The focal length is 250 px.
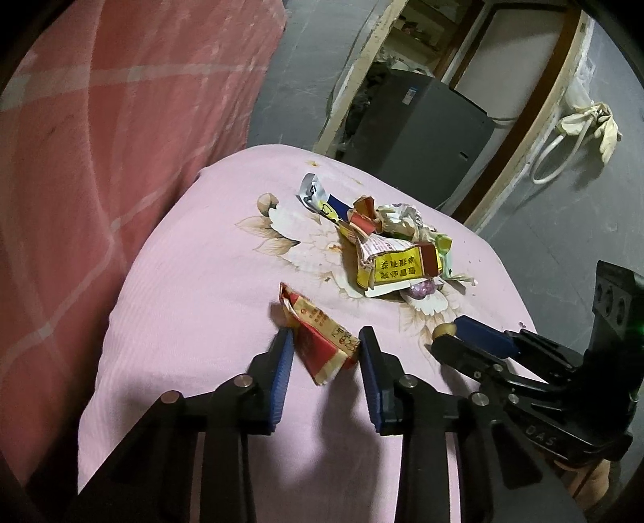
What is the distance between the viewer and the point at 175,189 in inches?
8.09

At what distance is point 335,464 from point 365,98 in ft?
5.463

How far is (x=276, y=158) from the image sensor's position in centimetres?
26.9

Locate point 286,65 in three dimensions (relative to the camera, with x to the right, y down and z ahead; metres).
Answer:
(-0.093, -0.518, 0.457)

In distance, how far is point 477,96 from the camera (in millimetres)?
1039

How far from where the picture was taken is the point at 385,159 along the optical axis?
1031mm

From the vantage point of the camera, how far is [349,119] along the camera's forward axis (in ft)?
4.639

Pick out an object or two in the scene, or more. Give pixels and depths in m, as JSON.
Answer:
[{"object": "pink flowered cloth", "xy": [193, 282], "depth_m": 0.126}, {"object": "dark grey appliance", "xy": [427, 137], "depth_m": 0.947}]

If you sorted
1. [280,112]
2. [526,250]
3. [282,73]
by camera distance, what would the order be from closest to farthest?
[282,73] < [280,112] < [526,250]

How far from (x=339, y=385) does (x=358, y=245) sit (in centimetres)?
9.8

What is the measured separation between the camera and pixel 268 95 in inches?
20.25

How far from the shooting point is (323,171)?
281 mm

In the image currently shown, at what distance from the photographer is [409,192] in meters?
1.175

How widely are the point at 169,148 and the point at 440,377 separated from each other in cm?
27.3

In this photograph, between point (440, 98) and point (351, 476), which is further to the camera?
point (440, 98)

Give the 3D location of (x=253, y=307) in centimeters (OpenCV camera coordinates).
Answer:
(-3.8, 2.0, 12.9)

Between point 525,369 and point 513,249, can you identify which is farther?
point 513,249

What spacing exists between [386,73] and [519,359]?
1.597 meters
